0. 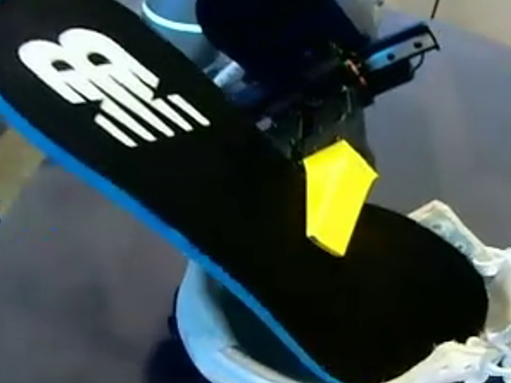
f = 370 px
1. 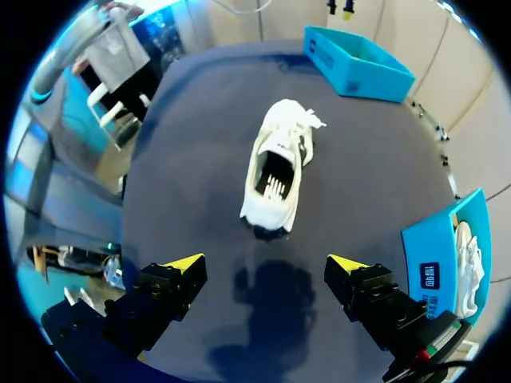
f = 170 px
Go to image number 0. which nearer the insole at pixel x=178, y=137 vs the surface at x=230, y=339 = The insole at pixel x=178, y=137.
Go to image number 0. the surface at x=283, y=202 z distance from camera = 5 inches.
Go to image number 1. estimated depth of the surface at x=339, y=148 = 14 inches.
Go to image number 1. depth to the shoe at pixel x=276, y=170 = 11 inches.
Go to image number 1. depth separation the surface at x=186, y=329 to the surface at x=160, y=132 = 6 inches.
